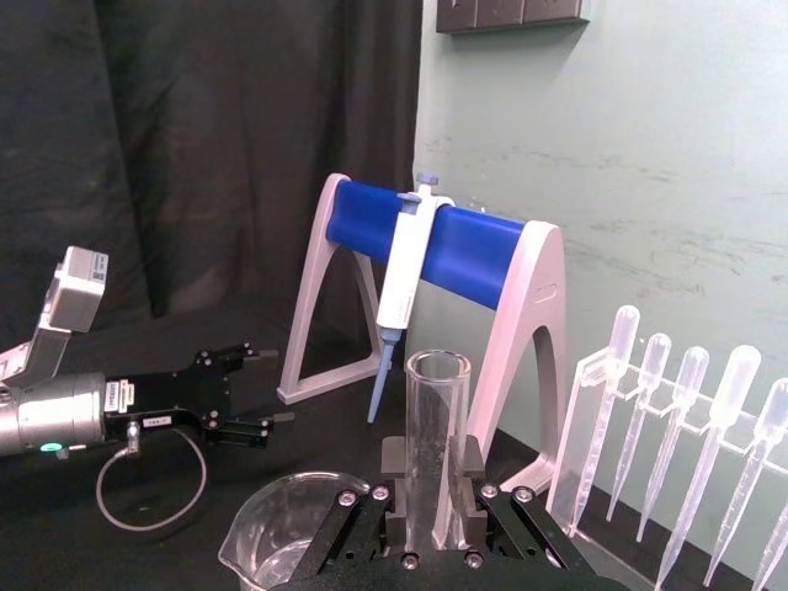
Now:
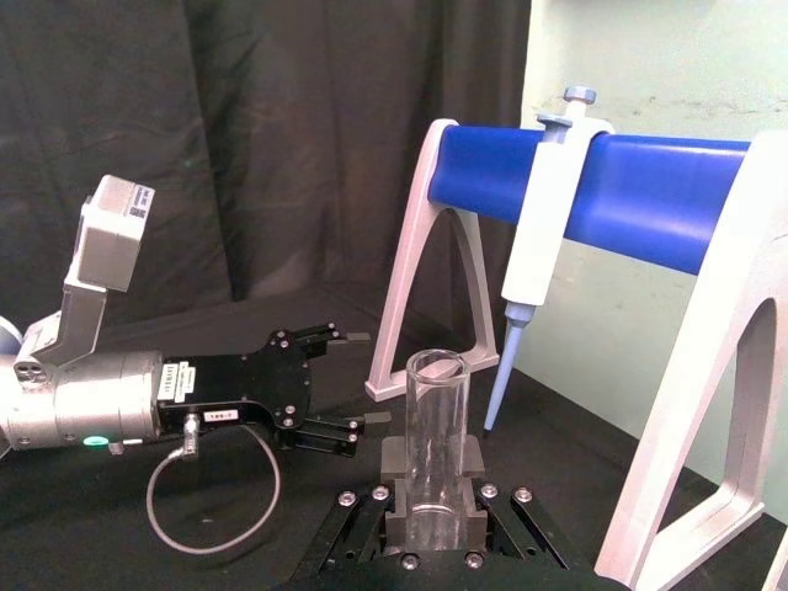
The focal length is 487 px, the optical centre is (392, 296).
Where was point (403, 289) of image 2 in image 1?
[307, 311]
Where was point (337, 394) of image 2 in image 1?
[253, 399]
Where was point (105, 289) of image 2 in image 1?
[69, 331]
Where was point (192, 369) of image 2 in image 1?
[131, 386]
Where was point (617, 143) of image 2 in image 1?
[454, 214]
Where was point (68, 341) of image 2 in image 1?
[34, 370]
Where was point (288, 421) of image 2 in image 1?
[213, 423]
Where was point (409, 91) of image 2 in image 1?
[315, 129]
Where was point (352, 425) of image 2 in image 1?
[264, 424]
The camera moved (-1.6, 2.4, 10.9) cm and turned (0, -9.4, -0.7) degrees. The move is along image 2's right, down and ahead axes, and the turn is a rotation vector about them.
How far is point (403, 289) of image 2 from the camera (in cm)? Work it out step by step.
In image 1: (307, 311)
Lens distortion: small
Without the rotation = (307, 311) rotated by (0, 9.4, 0.7) degrees = (388, 310)
Parallax in y = 310 − 289 = 21 px
Pixels from centre = 310 − 296 = 14 px
Depth = (focal length × move down − pixels from centre × move ahead) ÷ parallax = (487 × 2.4 − 14 × 10.9) ÷ 21 = (1168.8 − 152.6) ÷ 21 = 1016.2 ÷ 21 = 48.4 cm
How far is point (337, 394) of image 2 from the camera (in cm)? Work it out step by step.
In image 1: (253, 399)
Lens distortion: small
Without the rotation = (253, 399) rotated by (0, 9.4, 0.7) degrees = (335, 394)
Parallax in x = 335 − 337 = -2 px, too small to triangulate
Depth by eye ≈ 51.9 cm
